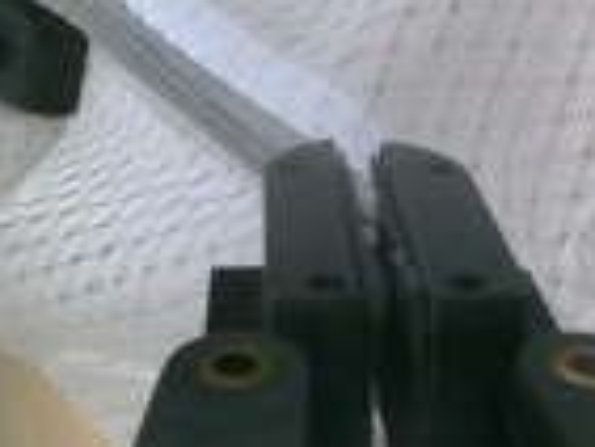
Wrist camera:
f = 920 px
Input: camera to pixel (18, 331) distance pls
A) 9.0 centimeters B) 4.7 centimeters C) 17.2 centimeters
Output: C
Input: If you stretched a string from pixel (567, 124) straight to pixel (2, 423), how long would it be?
A) 5.2 centimeters B) 9.9 centimeters C) 35.6 centimeters D) 18.7 centimeters
Output: D
Input: Pixel (567, 124) and pixel (2, 423): which of them is farther from the lens?
A) pixel (2, 423) B) pixel (567, 124)
Output: A
